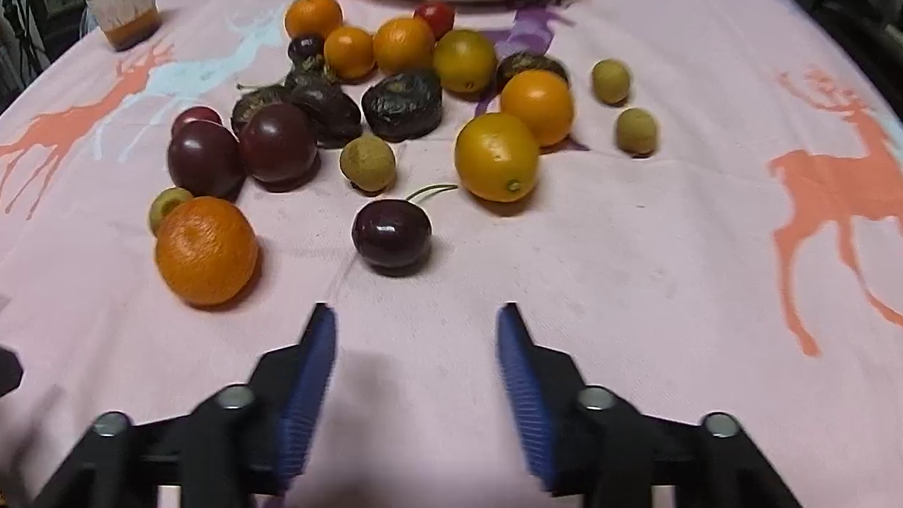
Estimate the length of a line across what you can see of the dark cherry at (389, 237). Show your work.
Actual size ≈ 3.0 cm
Edge pixels: (352, 237), (431, 237)
Size in the image = 431 - 352 = 79 px
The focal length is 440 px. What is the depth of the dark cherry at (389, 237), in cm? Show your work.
Depth = focal length · actual size / size in the image = 440 · 3.0 / 79 = 16.7 cm
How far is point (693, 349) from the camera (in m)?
0.130
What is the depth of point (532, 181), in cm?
17.4
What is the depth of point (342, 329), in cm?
15.1
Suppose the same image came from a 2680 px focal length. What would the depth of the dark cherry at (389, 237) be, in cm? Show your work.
Depth = focal length · actual size / size in the image = 2680 · 3.0 / 79 = 101.8 cm
